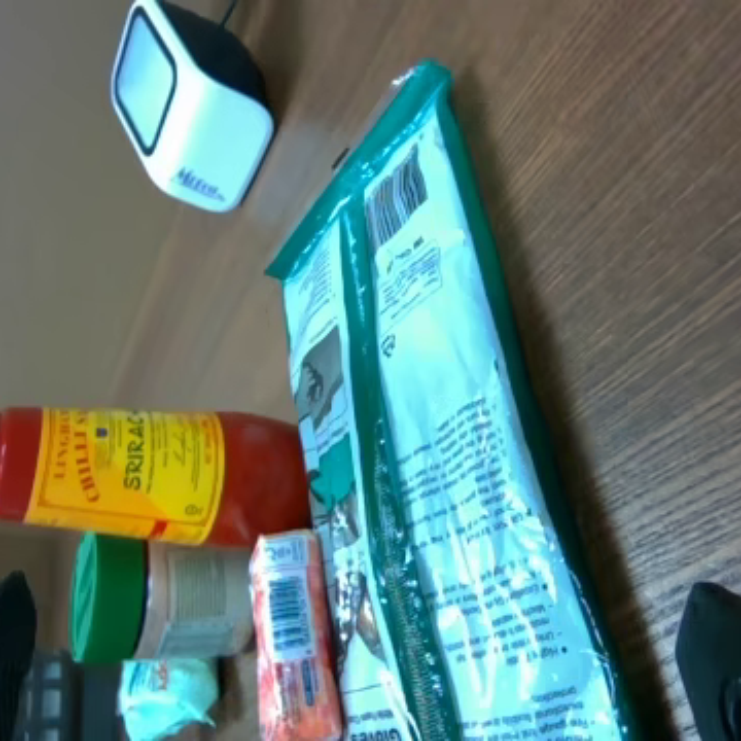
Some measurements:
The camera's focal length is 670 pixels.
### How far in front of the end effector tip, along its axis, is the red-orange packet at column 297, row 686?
90mm in the pointing direction.

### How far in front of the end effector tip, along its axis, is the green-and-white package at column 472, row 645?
64mm in the pointing direction.

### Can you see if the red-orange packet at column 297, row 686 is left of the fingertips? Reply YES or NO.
YES

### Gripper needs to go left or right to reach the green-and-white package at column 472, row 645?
Easy: right.

